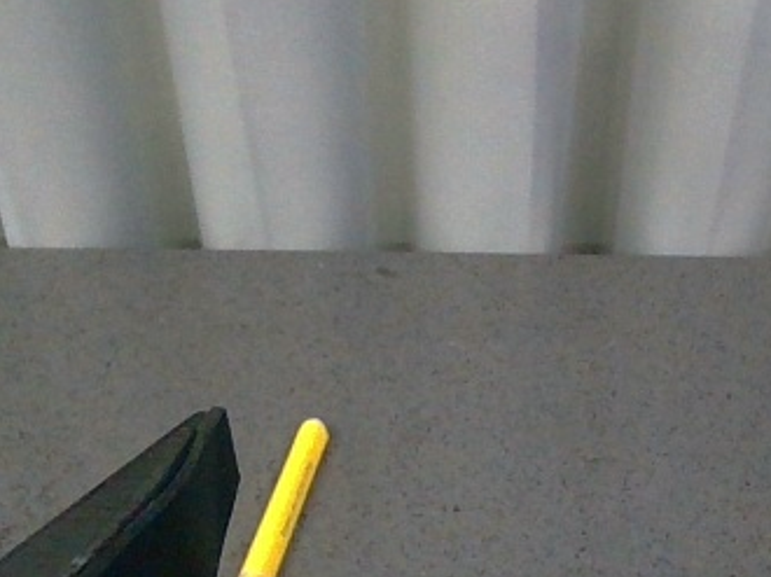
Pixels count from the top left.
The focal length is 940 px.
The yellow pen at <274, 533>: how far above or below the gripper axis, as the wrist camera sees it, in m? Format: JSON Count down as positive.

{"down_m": 0.245}

